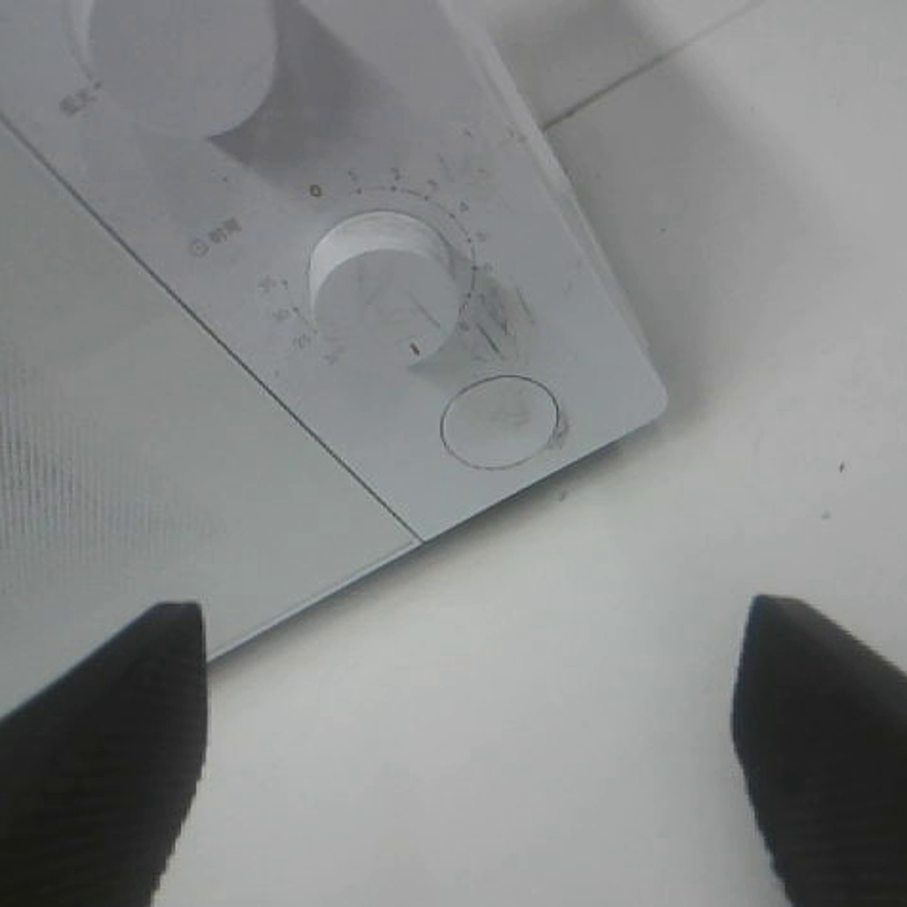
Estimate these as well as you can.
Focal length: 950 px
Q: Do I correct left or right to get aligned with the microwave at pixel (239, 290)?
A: Left, no doubt.
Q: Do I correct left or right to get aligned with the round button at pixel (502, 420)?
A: Right, no doubt.
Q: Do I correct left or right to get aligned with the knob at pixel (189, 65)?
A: Left, no doubt.
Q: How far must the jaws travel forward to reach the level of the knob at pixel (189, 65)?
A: Still 104 mm.
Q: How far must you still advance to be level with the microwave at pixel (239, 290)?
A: That'd be 138 mm.
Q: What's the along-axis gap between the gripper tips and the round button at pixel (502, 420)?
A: I'd say 162 mm.
